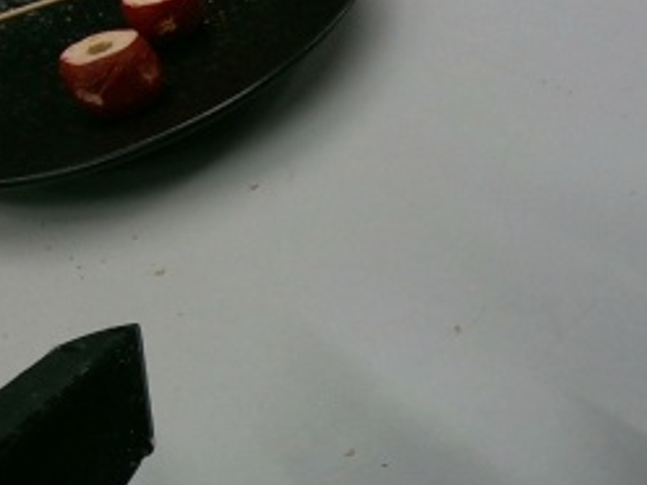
Q: I'm wondering whether the red fruit at <110, 74> is less wide than 70mm.
A: yes
Q: depth from camera for the red fruit at <110, 74>
(Unit: mm)
A: approx. 179mm
Q: How far from the thin wooden skewer at <3, 16> is the red fruit at <110, 74> (mm)?
A: approx. 119mm
